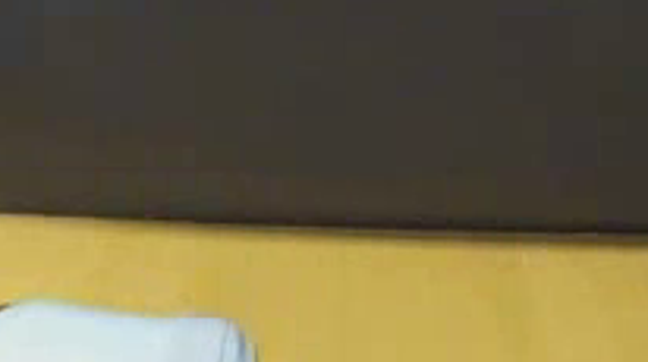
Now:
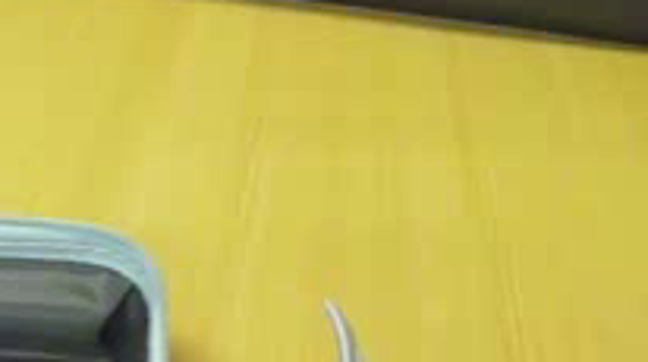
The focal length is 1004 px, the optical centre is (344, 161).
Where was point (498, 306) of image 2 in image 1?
out of view
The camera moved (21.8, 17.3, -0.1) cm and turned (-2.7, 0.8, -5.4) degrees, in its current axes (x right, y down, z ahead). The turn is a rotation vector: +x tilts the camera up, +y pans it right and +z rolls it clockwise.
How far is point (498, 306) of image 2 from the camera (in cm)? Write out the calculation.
Same point in image 1: out of view, so can't triangulate
Estimated depth ≈ 47.3 cm
